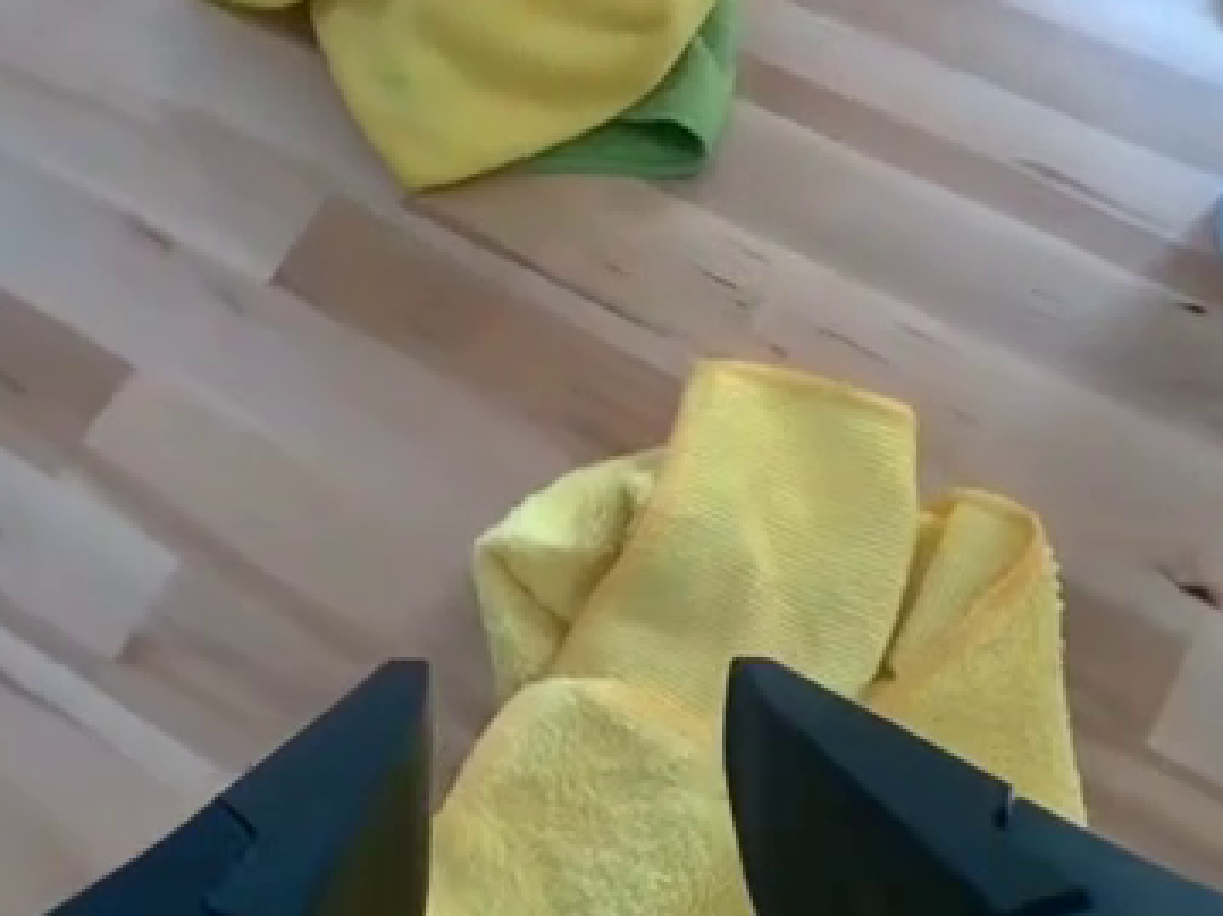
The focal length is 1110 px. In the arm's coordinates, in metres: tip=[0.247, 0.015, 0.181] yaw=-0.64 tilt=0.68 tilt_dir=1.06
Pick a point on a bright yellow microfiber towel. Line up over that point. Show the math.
Bright yellow microfiber towel: pixel (747, 543)
Going straight down, the gripper lands at: (606, 807)
Error right in the picture ≈ 0.038 m
Error up in the picture ≈ 0.067 m
Picture right, in the arm's axes = (cos(yaw), sin(yaw)) = (cos(-0.64), sin(-0.64)) = (0.802, -0.597)
Picture up, in the arm's axes = (-sin(yaw), cos(yaw)) = (0.597, 0.802)
Move = error right · picture right + error up · picture up = 0.038 · (0.802, -0.597) + 0.067 · (0.597, 0.802) = (0.070, 0.031) m
Target = tip + move = (0.247, 0.015) + (0.070, 0.031) = (0.317, 0.046) m
Distance to move = √(0.070² + 0.031²) = 0.077 m
Lined up before moving (within 0.02 m)? 0.077 ≥ 0.02, so no
